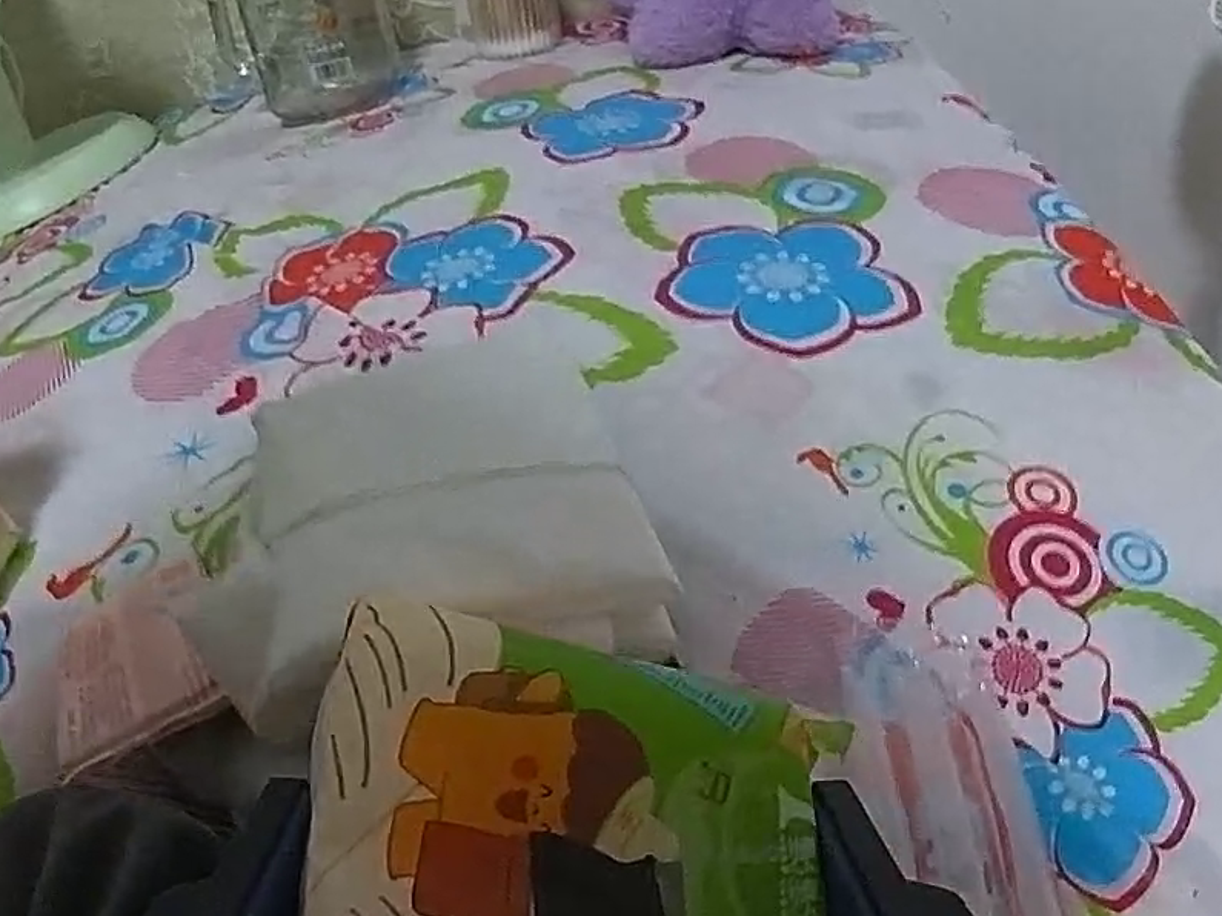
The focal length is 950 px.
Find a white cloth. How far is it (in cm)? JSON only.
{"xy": [458, 480], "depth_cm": 15.8}
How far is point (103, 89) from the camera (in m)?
0.61
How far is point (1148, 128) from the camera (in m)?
0.60
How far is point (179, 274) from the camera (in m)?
0.38
